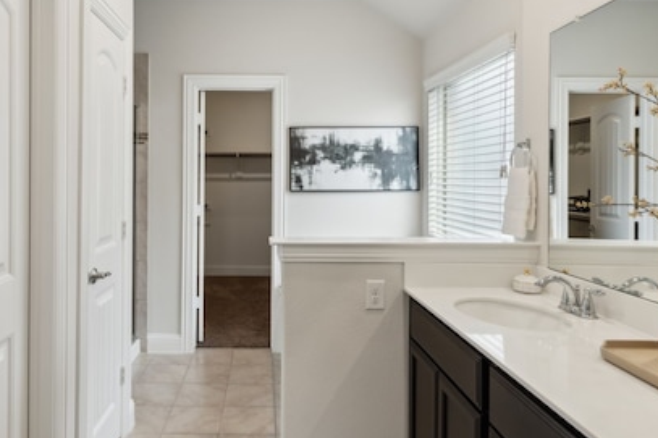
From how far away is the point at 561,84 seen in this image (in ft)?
6.51

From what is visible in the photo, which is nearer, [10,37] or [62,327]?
[10,37]

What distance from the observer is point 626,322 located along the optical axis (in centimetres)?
172

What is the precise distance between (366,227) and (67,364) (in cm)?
253

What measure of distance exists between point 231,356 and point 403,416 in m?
1.82

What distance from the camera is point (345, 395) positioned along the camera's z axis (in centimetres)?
215

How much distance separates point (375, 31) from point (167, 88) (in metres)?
1.66

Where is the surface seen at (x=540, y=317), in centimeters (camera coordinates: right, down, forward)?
(74, 34, 190)

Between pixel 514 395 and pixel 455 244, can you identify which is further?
pixel 455 244

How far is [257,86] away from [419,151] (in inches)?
52.7

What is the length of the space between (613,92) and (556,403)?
41.6 inches

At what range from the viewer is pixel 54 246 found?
157cm

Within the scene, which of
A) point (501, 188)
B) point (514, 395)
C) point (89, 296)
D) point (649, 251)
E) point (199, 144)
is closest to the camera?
point (514, 395)

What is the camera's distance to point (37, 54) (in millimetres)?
1518

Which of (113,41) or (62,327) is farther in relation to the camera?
(113,41)

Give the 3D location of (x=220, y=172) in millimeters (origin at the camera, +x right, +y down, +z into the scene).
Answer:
(-1438, -623, 6280)

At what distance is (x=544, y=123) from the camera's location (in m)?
2.11

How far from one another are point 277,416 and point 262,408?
0.13 m

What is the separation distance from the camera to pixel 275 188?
12.2ft

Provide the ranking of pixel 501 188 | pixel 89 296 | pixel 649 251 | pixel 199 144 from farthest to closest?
pixel 199 144, pixel 501 188, pixel 89 296, pixel 649 251

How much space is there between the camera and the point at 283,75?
12.0ft

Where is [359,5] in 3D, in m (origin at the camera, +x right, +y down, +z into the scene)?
(0.23, -1.65, 3.71)

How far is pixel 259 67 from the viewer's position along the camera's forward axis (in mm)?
3622
